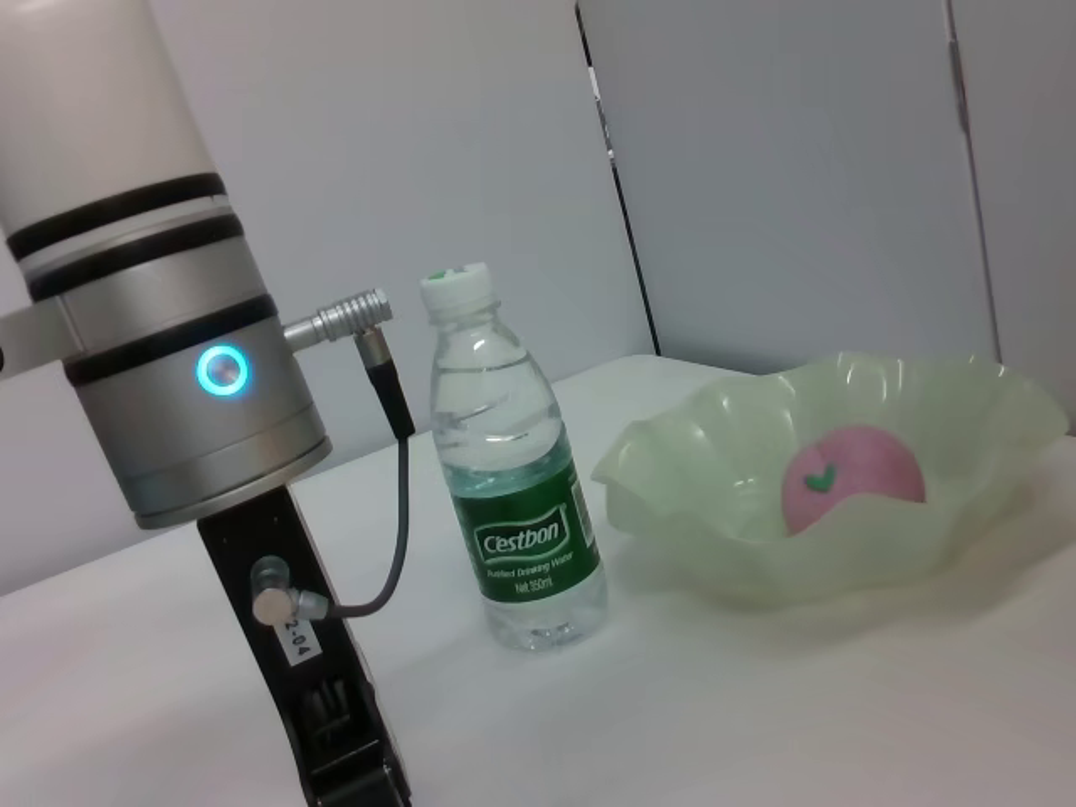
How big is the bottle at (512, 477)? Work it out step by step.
Actual size: about 17.8 cm
Endpoints: (452, 271), (561, 644)
Apparent size = sqrt((561 - 452)^2 + (644 - 271)^2) = 389 px
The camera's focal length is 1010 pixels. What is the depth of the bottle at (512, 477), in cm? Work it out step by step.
Distance = focal length * actual size / apparent size = 1010 * 17.8 / 389 = 46.2 cm
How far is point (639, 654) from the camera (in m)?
0.450
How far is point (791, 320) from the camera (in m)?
0.757
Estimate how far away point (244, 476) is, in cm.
28.6
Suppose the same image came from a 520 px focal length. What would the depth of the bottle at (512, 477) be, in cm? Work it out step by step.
Distance = focal length * actual size / apparent size = 520 * 17.8 / 389 = 23.8 cm
